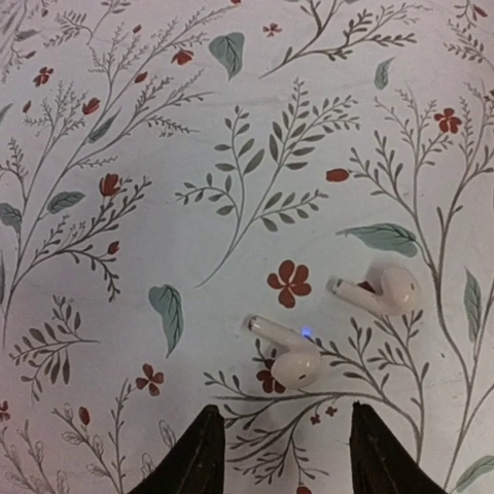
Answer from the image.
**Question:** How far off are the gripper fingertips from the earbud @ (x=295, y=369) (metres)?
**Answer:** 0.027 metres

